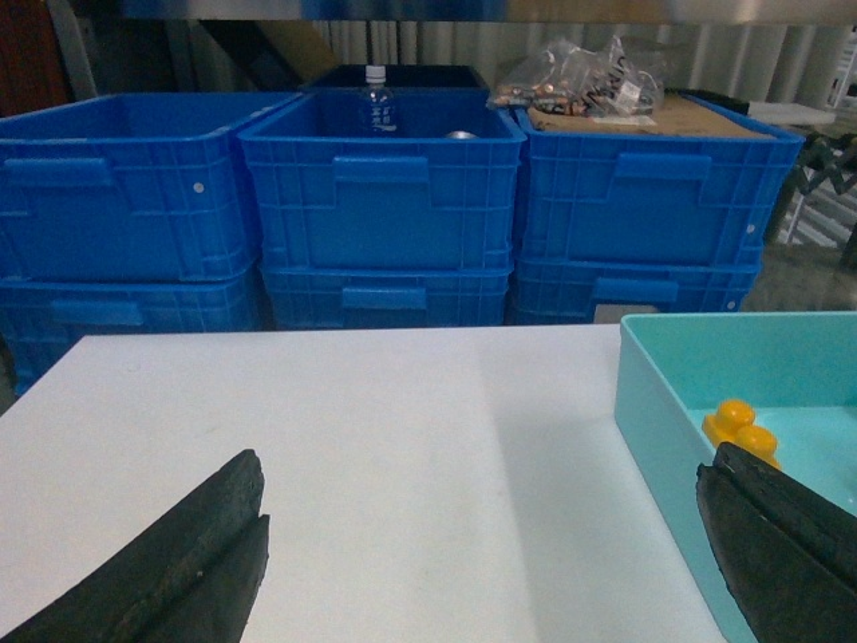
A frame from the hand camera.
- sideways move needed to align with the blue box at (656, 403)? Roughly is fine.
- right 15 cm
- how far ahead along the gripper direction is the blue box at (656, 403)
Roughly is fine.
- approx. 23 cm
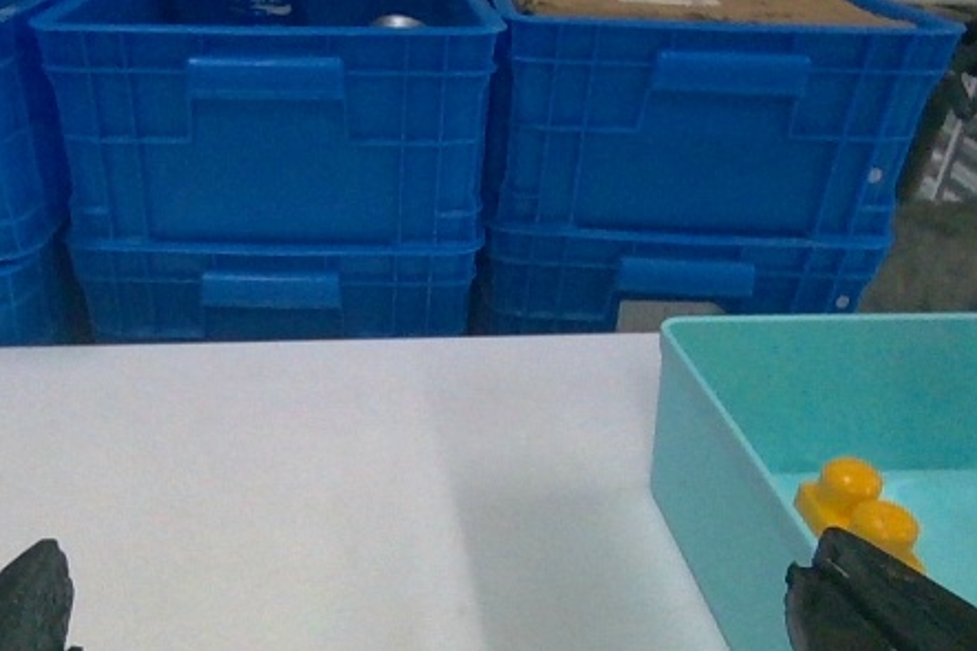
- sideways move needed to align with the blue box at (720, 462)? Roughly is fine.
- right 15 cm
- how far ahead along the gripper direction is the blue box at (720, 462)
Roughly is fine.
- approx. 23 cm
